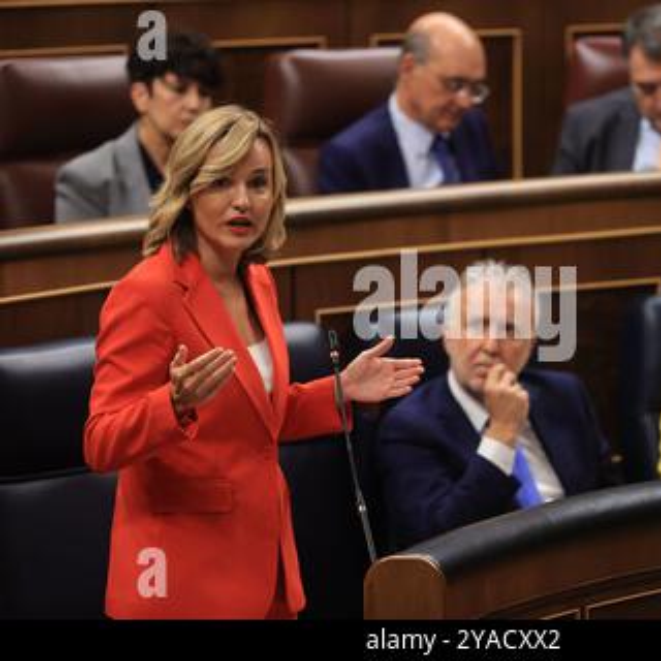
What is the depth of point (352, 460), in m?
15.316
